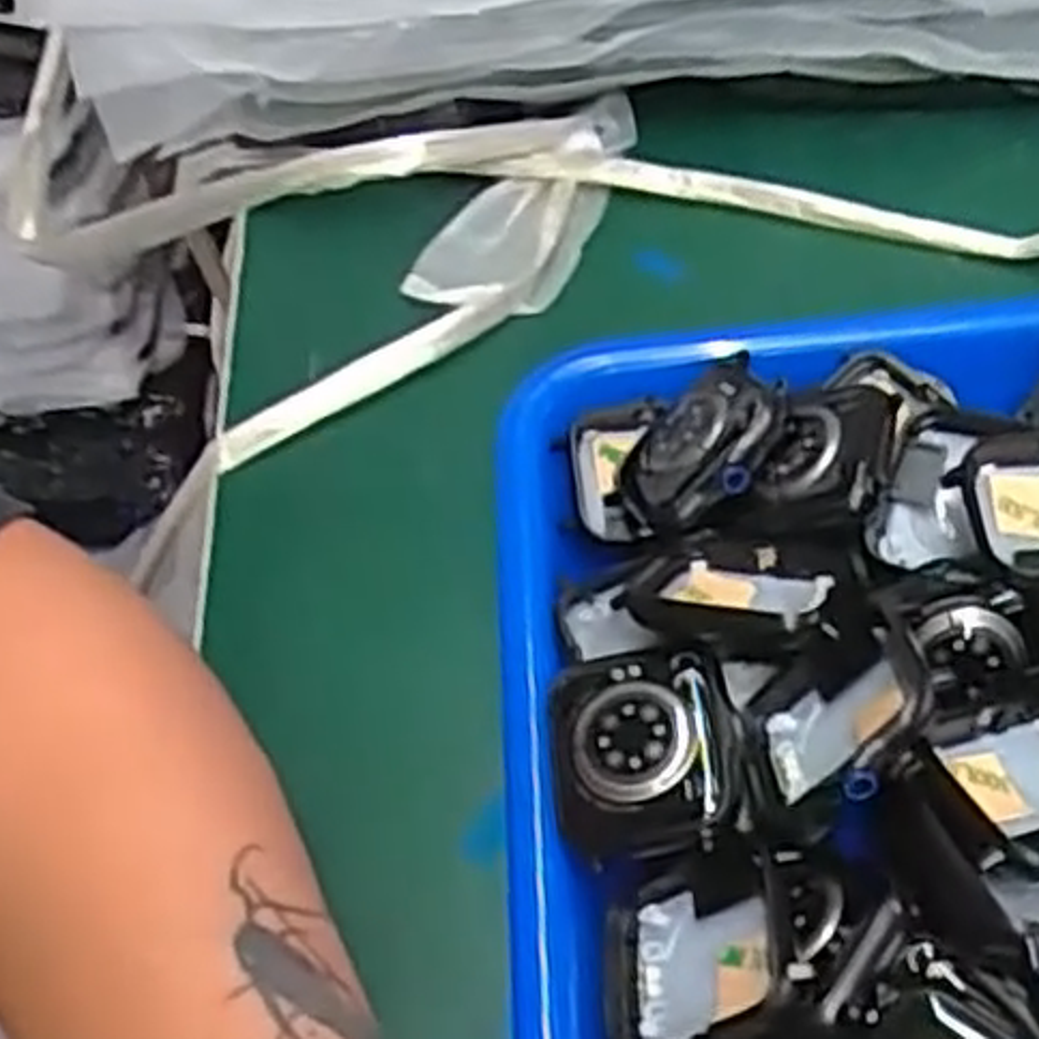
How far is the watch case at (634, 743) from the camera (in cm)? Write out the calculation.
Endpoints: (645, 653), (645, 857)
Actual size ~ 4.1 cm
Apparent size = 857 - 653 = 204 px
Focal length ~ 1370 px
Distance from the camera = focal length * actual size / apparent size = 1370 * 4.1 / 204 = 27.5 cm
